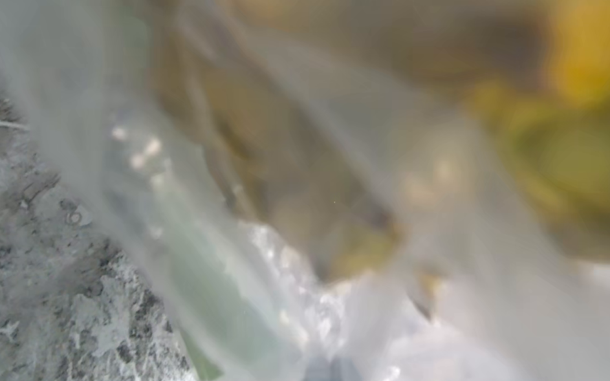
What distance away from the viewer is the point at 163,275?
207mm

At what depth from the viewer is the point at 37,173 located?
0.666 feet

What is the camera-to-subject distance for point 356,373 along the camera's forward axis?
0.309 feet

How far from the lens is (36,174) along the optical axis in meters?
0.203

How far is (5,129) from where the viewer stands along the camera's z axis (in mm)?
203

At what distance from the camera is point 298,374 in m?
0.190

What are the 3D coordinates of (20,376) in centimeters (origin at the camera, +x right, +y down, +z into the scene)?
(-11.5, 6.9, 19.1)

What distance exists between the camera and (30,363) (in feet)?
0.632

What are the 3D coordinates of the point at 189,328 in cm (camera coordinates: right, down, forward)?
(-5.1, 5.6, 20.6)

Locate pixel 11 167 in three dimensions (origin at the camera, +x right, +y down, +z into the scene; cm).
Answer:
(-13.1, -1.1, 20.1)

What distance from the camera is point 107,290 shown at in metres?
0.203

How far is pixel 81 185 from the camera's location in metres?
0.206
